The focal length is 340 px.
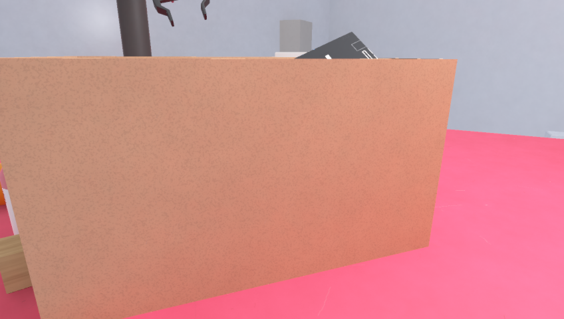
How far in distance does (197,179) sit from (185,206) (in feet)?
0.086

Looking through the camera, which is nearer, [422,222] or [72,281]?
[72,281]

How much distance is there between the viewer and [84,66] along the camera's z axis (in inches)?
9.18

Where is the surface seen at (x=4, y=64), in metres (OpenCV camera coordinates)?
(-0.180, -0.062, 0.218)

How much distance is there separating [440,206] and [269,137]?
354 millimetres

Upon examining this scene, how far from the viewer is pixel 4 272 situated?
12.55 inches

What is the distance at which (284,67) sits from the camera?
0.284 m

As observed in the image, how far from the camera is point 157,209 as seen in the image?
280 millimetres

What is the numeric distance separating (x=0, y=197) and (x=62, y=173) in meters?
0.356

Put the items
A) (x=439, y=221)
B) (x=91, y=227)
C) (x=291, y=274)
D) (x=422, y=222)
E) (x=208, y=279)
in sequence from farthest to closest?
(x=439, y=221)
(x=422, y=222)
(x=291, y=274)
(x=208, y=279)
(x=91, y=227)

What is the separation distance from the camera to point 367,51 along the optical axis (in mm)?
326

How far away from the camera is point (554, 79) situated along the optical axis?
84.21 inches

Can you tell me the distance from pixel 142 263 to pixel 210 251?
0.058 metres

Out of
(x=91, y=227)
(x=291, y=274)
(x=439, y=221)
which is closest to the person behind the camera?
(x=91, y=227)

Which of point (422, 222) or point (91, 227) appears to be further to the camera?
point (422, 222)

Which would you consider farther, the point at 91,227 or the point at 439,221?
the point at 439,221

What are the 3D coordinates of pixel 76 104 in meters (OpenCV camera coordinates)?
(-0.146, -0.039, 0.238)

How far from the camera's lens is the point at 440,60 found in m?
0.339

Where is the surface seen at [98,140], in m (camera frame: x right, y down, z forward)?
(-0.136, -0.014, 0.249)

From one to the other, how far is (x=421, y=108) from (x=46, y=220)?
1.146 feet

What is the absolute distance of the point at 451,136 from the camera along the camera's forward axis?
97.5cm

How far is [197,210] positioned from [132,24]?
0.765m

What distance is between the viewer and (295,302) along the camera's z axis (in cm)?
31.7
